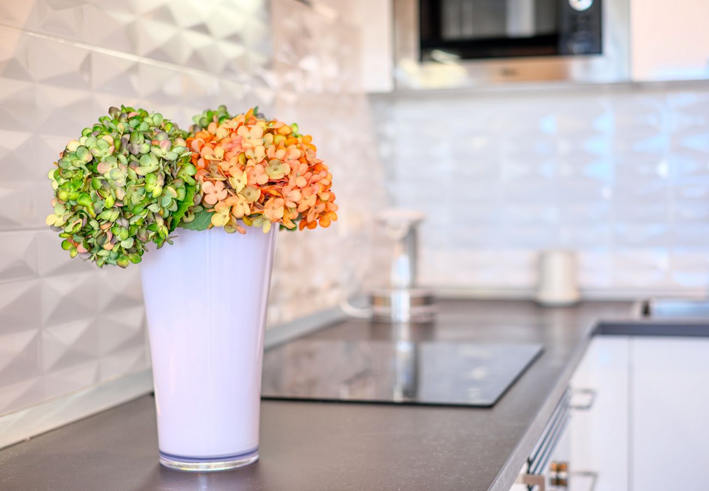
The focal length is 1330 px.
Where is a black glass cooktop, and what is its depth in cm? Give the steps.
Pixel: (396, 371)
Edge pixels: (264, 373), (525, 369)
Apparent size = sqrt((525 - 264)**2 + (373 - 369)**2) = 261 px
True size ~ 43.2 cm
Depth = focal length * true size / apparent size = 1330 * 43.2 / 261 = 220.1 cm
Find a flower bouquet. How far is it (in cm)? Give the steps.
Pixel: (200, 257)
Edge pixels: (174, 123), (222, 467)
Apparent size = sqrt((222 - 174)**2 + (467 - 123)**2) = 347 px
True size ~ 40.4 cm
Depth = focal length * true size / apparent size = 1330 * 40.4 / 347 = 154.8 cm
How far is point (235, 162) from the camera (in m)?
1.509
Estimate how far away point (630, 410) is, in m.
2.770
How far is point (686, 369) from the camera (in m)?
2.734
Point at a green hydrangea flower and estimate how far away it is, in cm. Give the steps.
Pixel: (121, 186)
Edge pixels: (74, 256), (165, 120)
Apparent size = sqrt((165 - 74)**2 + (256 - 120)**2) = 164 px
True size ~ 18.1 cm
Depth = focal length * true size / apparent size = 1330 * 18.1 / 164 = 146.8 cm
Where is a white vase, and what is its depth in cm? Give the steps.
Pixel: (208, 343)
Edge pixels: (204, 469), (212, 228)
Apparent size = sqrt((212 - 204)**2 + (469 - 228)**2) = 241 px
True size ~ 28.7 cm
Depth = focal length * true size / apparent size = 1330 * 28.7 / 241 = 158.4 cm
